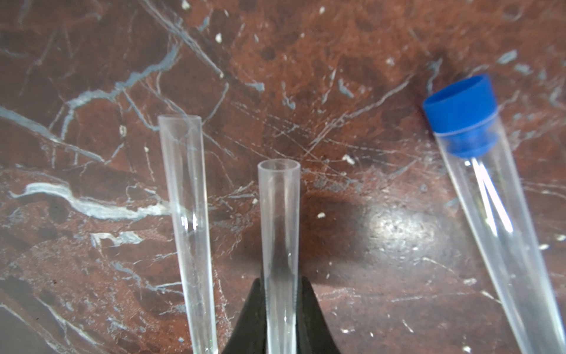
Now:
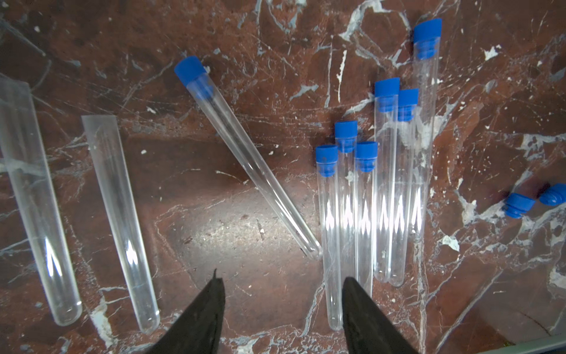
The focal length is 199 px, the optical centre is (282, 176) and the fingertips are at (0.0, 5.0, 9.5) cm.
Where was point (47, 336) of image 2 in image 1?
out of view
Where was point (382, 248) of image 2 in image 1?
out of view
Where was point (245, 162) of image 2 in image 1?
[496, 255]
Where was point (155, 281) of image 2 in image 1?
out of view
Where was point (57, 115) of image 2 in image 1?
[225, 158]
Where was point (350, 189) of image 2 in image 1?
out of view
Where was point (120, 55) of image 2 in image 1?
[324, 71]
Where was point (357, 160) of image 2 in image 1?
out of view
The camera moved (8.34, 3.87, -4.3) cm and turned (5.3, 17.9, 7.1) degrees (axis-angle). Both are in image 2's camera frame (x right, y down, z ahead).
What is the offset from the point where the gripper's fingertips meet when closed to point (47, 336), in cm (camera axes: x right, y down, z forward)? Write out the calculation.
In image 1: out of view, so can't triangulate
Depth ≈ 14.9 cm
Right of the camera ≈ -17.7 cm
Down from the camera ≈ 11.3 cm
Offset = (right, down, depth) − fingertips = (-17.7, 11.3, 14.9) − (0.0, 5.0, 9.5) = (-17.7, 6.3, 5.4) cm
Between the fingers? no
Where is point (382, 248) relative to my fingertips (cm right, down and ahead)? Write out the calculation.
In image 1: out of view, so can't triangulate
Depth ≈ 17.7 cm
Right of the camera ≈ 9.0 cm
Down from the camera ≈ 6.0 cm
Offset = (right, down, depth) − fingertips = (9.0, 6.0, 17.7) − (0.0, 5.0, 9.5) = (9.0, 1.0, 8.2) cm
Between the fingers? no
